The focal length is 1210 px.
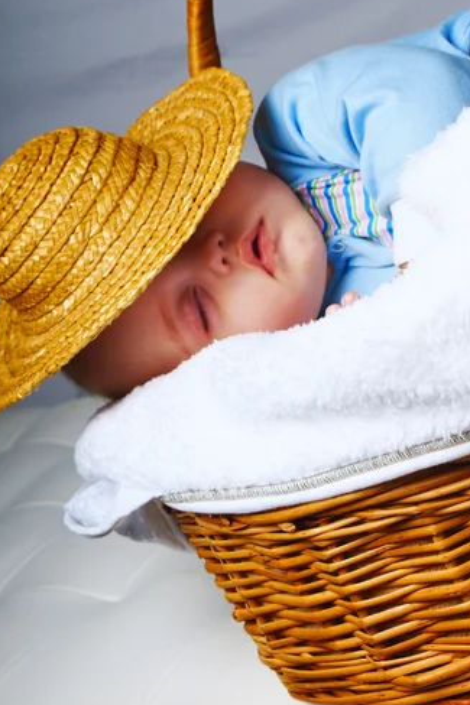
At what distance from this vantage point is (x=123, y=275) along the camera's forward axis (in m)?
1.03

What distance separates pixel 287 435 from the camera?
0.87m

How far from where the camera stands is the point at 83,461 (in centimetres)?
104

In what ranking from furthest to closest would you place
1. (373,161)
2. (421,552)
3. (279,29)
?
(279,29), (373,161), (421,552)

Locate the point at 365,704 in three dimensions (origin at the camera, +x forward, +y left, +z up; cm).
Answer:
(97, -10, -28)

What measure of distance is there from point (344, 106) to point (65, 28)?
1.18 m

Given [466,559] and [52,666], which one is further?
[52,666]

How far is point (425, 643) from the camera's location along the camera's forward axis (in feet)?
3.00

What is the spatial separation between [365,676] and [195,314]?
38cm

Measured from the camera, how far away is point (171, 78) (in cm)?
223

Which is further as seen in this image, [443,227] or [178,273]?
[178,273]

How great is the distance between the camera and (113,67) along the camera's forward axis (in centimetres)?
223

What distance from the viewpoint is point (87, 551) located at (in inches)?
56.5

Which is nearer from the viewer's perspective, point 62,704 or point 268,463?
point 268,463

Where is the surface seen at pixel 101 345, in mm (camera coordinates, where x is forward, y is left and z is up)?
(1143, 126, 6)

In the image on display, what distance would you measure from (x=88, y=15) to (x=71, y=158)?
1.23 m

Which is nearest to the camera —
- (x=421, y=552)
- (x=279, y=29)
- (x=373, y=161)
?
(x=421, y=552)

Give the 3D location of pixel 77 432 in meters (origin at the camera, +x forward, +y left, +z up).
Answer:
(1.78, 0.23, -0.12)

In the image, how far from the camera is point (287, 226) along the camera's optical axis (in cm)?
118

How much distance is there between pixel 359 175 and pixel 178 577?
1.53 ft

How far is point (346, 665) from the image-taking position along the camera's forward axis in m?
0.95

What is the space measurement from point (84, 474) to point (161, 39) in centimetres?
134

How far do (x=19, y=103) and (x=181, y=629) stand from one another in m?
1.34
